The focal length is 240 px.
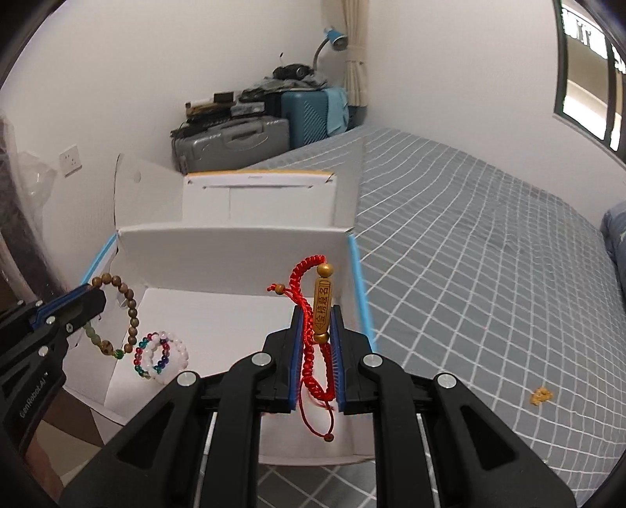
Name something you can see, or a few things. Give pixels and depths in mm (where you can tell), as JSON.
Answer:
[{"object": "red cord bracelet", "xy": [313, 352]}, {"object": "gray checked bed", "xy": [489, 242], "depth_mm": 517}]

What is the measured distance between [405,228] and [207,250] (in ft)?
1.391

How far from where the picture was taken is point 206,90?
76.0cm

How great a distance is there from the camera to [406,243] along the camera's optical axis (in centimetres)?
48.2

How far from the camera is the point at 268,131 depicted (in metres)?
0.848

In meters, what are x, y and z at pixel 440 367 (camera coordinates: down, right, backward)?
(0.150, 0.161, -0.267)

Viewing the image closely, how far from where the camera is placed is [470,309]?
346 mm

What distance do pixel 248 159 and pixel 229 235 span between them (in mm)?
672

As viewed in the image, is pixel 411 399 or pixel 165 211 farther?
pixel 165 211

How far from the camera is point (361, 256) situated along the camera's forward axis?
437 mm

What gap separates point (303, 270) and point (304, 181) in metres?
0.396

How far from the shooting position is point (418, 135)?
41.72 inches

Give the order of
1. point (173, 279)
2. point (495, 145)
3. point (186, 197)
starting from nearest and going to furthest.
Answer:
point (173, 279) → point (186, 197) → point (495, 145)

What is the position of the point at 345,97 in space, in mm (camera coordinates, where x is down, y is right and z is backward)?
(-793, 129, -1028)

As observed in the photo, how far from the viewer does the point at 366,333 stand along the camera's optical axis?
7.17 inches

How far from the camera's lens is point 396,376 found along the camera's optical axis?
6.9 cm

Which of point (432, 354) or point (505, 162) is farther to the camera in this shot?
point (505, 162)

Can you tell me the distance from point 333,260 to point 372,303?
10.2cm
